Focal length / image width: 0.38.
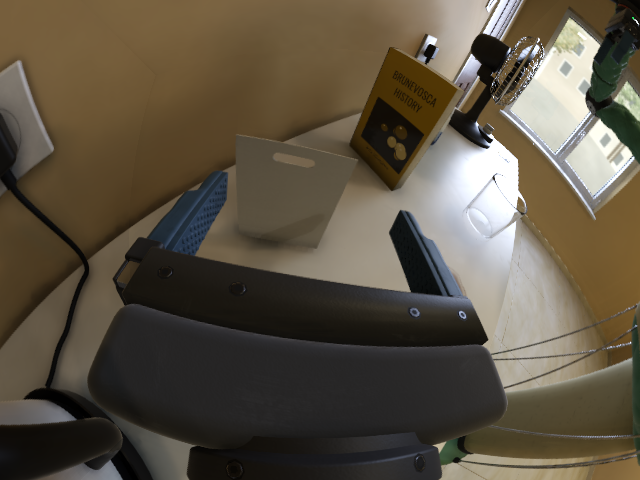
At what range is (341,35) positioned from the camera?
0.855 feet

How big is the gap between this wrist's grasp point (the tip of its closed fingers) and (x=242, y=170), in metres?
0.067

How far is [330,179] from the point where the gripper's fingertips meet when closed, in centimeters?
3.6

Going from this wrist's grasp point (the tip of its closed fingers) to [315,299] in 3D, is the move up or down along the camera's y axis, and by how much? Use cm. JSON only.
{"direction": "down", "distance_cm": 3.9}

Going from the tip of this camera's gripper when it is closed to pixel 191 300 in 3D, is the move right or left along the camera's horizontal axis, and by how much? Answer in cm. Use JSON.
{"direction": "left", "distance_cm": 2.7}

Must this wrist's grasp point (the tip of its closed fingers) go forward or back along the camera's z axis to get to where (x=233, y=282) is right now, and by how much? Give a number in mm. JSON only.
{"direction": "back", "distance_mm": 91}

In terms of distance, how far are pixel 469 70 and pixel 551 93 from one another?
2.878m

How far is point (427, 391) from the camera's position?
0.046m

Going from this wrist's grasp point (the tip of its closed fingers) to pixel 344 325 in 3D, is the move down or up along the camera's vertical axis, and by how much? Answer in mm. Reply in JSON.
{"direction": "down", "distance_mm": 44}

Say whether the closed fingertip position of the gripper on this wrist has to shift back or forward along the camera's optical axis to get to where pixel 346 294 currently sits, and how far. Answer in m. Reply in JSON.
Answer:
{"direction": "back", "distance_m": 0.084}

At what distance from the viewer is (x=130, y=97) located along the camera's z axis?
13.6 centimetres

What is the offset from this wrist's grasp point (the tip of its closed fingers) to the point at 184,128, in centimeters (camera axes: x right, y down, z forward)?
(-13.9, -9.4, 5.9)

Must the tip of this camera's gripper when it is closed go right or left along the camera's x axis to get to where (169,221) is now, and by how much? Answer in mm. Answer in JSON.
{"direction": "left", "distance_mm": 59}

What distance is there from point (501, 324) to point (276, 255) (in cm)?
169.2

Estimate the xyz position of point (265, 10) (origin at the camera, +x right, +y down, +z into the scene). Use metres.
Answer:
(-0.054, -0.229, 0.162)

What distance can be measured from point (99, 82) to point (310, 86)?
11.06 inches

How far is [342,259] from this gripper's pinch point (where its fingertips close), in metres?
0.125

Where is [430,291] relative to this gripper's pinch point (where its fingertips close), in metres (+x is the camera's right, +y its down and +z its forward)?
(0.056, 0.048, -0.045)

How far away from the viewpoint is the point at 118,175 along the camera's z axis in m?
0.178

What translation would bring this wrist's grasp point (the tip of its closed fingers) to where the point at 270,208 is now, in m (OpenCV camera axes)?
(-0.040, -0.005, 0.059)
